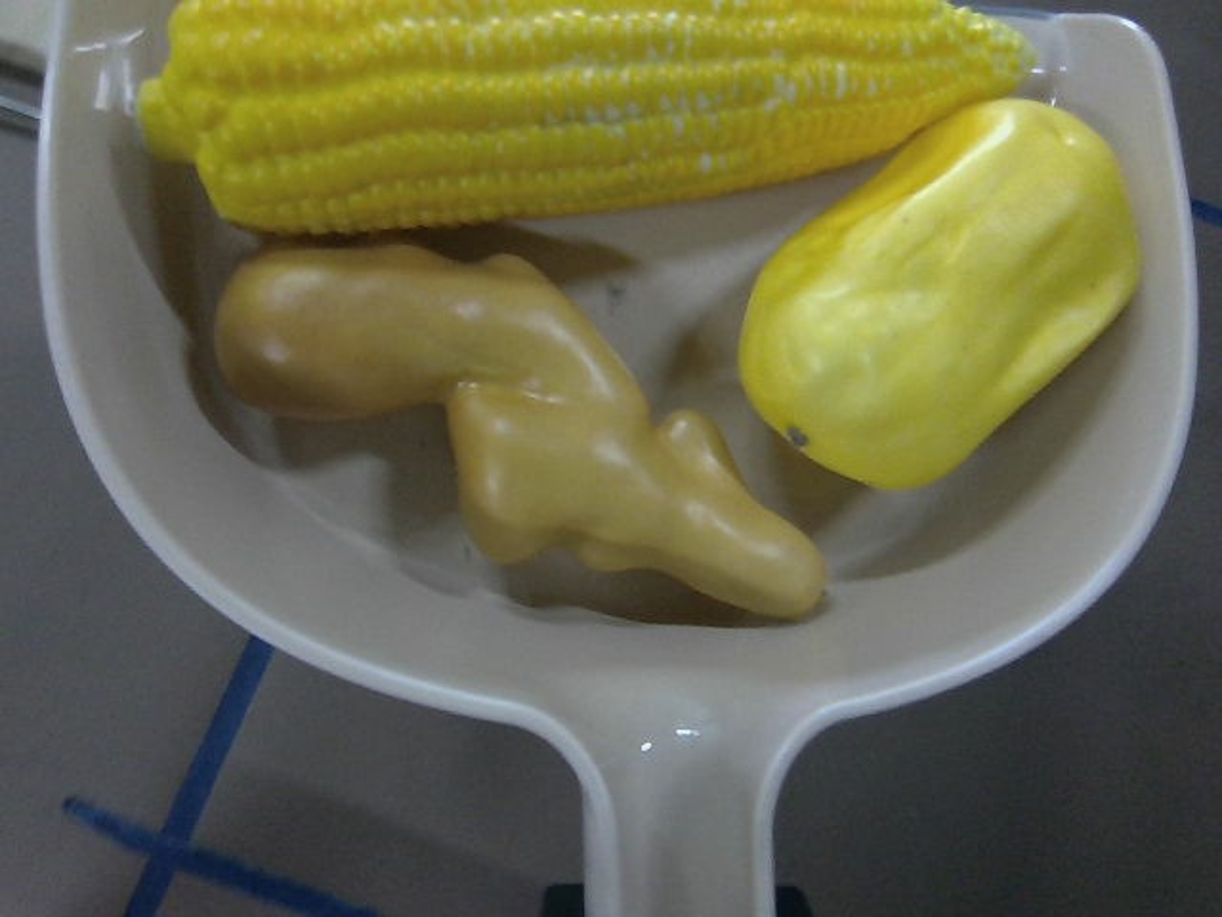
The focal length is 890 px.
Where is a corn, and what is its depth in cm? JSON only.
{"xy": [325, 115], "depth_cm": 16.1}
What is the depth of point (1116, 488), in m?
0.178
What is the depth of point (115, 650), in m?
0.312
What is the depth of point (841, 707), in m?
0.152
